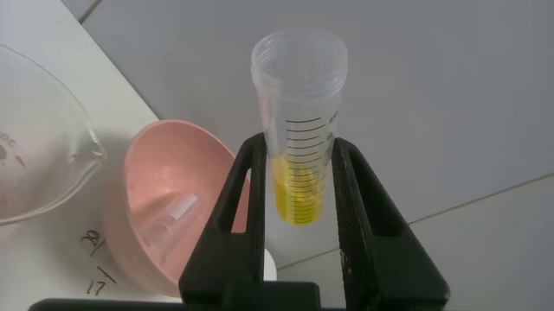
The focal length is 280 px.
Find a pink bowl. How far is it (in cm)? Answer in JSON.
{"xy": [179, 160], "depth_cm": 27.4}
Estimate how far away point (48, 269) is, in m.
0.18
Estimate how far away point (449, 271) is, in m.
0.37
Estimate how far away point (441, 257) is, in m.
0.36
